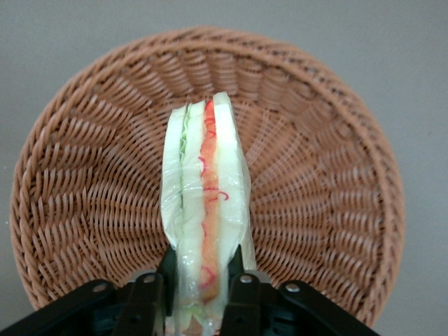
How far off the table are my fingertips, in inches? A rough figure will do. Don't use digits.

four inches

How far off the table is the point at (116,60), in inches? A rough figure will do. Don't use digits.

two inches

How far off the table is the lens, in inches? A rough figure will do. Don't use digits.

ten inches

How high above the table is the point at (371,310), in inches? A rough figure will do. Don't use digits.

two inches

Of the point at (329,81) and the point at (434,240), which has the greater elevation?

the point at (329,81)

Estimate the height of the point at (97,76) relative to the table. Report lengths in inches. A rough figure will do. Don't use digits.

two inches

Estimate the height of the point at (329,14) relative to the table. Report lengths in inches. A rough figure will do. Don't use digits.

zero inches

